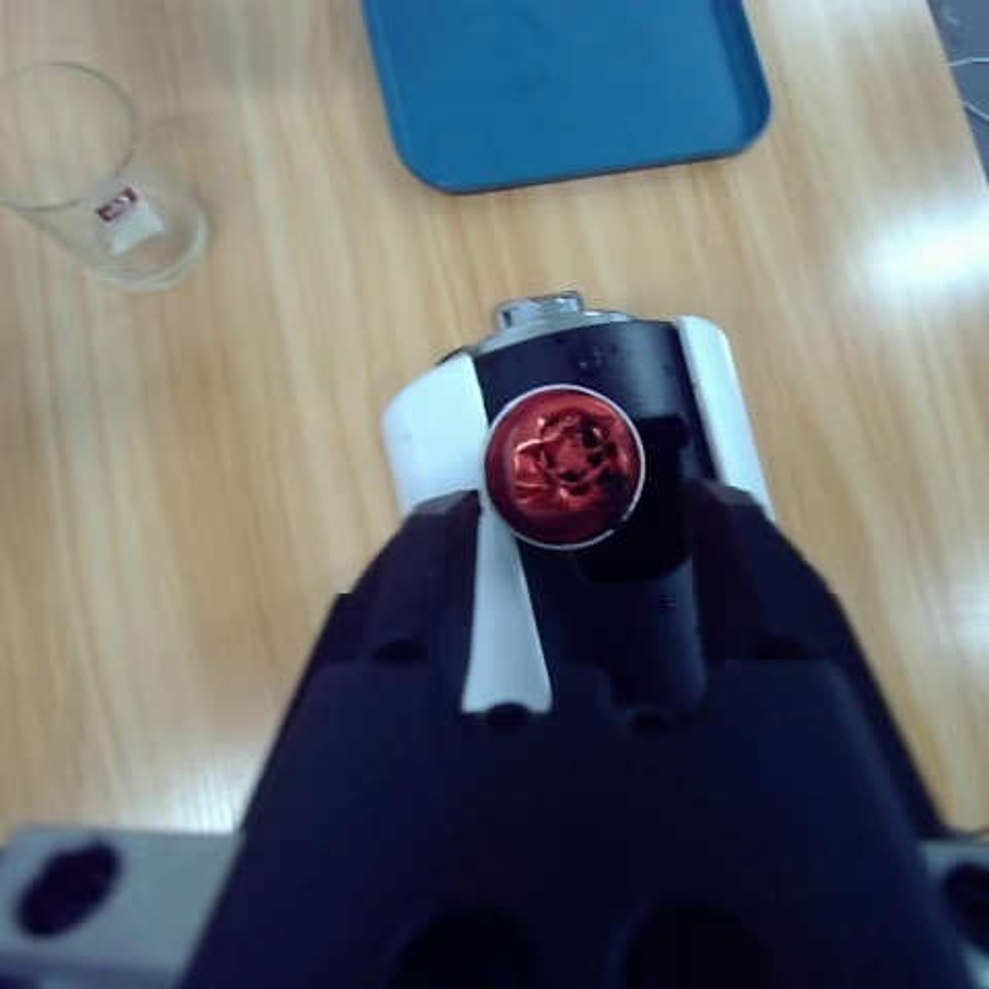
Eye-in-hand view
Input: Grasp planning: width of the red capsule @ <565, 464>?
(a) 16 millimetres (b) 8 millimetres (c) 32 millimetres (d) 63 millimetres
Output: c
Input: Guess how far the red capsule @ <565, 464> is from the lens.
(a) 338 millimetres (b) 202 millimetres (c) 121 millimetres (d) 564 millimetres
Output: c
